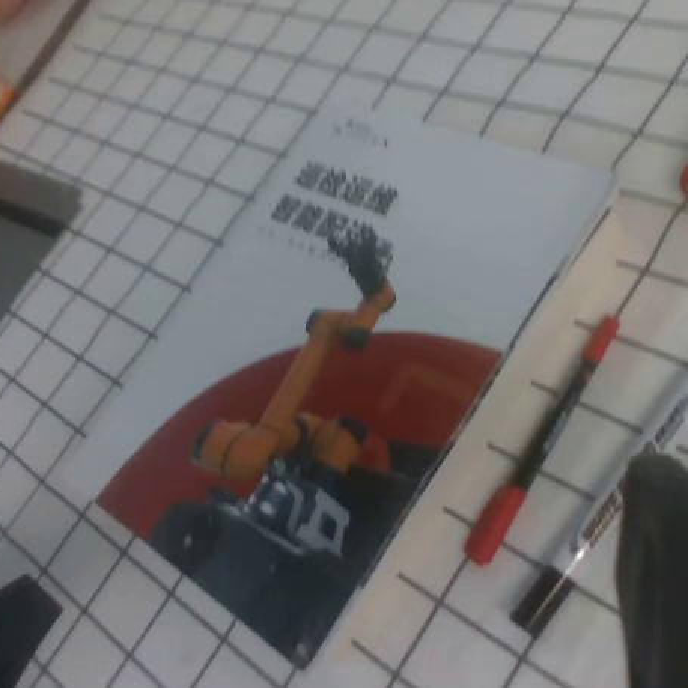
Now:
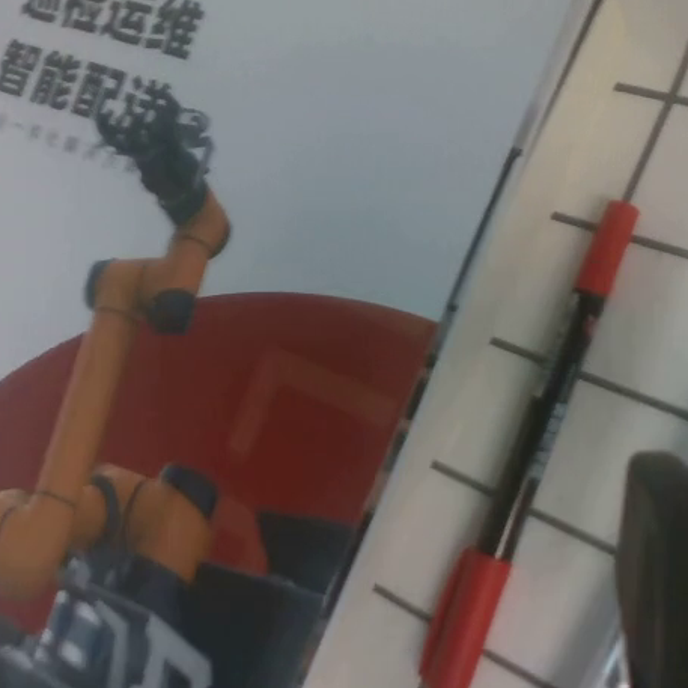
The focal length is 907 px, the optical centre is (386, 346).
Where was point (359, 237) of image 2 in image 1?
[470, 308]
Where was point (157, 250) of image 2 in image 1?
[351, 307]
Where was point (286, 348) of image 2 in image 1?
[420, 359]
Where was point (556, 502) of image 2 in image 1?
[555, 467]
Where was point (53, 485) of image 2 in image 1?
[270, 421]
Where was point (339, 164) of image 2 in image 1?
[465, 273]
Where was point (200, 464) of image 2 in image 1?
[360, 415]
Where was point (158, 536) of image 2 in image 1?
[329, 451]
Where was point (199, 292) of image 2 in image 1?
[373, 329]
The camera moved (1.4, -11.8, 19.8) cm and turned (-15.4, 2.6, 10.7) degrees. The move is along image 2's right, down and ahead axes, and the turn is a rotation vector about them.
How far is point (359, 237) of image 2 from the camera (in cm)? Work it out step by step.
In image 1: (470, 308)
Lens distortion: small
Corrected for the turn = (470, 308) rotated by (15.4, -2.6, -10.7) degrees = (399, 45)
Shift in y = 45 − 237 = -192 px
Pixels from centre = 45 − 346 = -301 px
Depth = (focal length × move down − pixels from centre × move ahead) / shift = (907 × (-11.8) − (-301) × 19.8) / (-192) = (-10702.6 − (-5959.8)) / (-192) = -4742.8 / (-192) = 24.7 cm
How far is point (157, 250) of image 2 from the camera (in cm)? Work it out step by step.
In image 1: (351, 307)
Lens distortion: small
Corrected for the turn = (351, 307) rotated by (15.4, -2.6, -10.7) degrees = (276, 66)
Shift in y = 66 − 250 = -184 px
Pixels from centre = 66 − 346 = -280 px
Depth = (focal length × move down − pixels from centre × move ahead) / shift = (907 × (-11.8) − (-280) × 19.8) / (-184) = (-10702.6 − (-5544)) / (-184) = -5158.6 / (-184) = 28.0 cm
